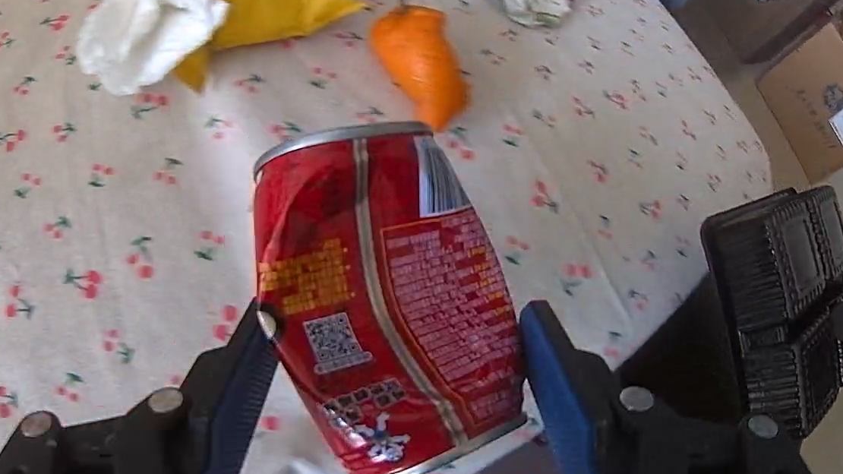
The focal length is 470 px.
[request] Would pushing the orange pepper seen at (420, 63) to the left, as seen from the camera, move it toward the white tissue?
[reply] yes
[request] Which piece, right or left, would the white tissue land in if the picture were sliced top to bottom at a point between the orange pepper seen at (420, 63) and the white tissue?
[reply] left
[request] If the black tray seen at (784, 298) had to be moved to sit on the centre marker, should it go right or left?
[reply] left
